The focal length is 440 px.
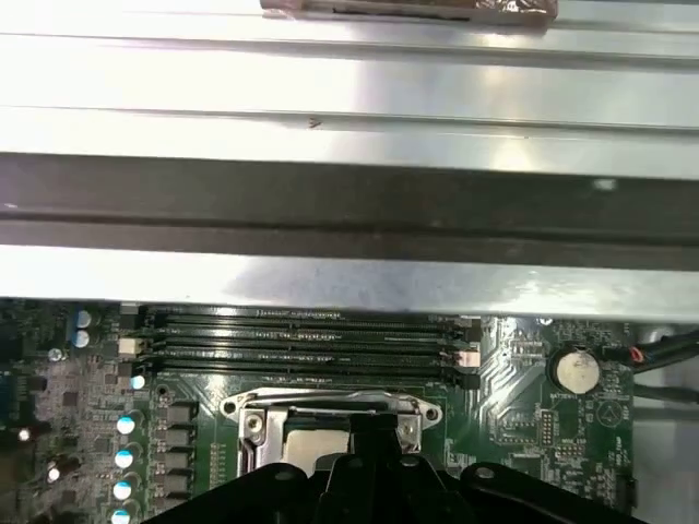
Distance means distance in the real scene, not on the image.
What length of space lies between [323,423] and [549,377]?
108 mm

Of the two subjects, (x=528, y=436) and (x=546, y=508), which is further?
(x=528, y=436)

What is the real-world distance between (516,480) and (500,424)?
75mm

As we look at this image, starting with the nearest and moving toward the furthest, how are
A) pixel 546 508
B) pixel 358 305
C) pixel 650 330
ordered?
pixel 546 508 < pixel 358 305 < pixel 650 330

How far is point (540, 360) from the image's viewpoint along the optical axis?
0.203 meters

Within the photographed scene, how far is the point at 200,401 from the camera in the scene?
201 millimetres

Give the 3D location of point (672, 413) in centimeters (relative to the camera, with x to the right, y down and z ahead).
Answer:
(16.6, 7.5, 21.8)

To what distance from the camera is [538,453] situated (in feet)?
0.662

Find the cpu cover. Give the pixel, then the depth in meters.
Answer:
(328,406), 0.198 meters

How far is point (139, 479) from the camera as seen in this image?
0.646ft

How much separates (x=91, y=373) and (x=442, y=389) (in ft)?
0.539

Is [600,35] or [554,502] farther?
[600,35]

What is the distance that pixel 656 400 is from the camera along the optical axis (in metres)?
0.219

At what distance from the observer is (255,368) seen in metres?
0.201

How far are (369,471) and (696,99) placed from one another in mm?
204

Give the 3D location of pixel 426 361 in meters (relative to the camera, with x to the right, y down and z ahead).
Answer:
(0.037, 0.044, 0.201)

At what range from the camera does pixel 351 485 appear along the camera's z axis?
0.126 metres

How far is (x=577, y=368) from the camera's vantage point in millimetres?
198
